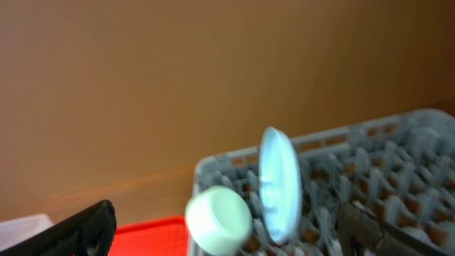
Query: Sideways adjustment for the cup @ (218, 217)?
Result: Left by 0.012 m.
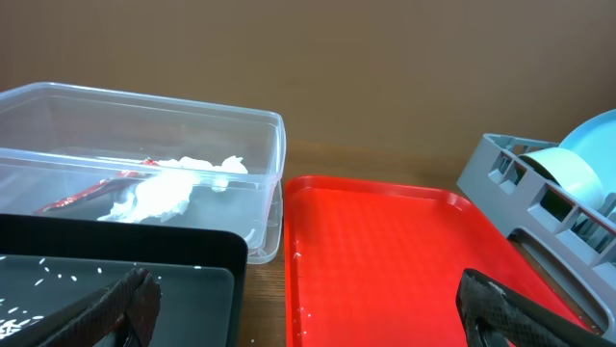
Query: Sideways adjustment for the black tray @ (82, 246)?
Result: Left by 0.209 m.
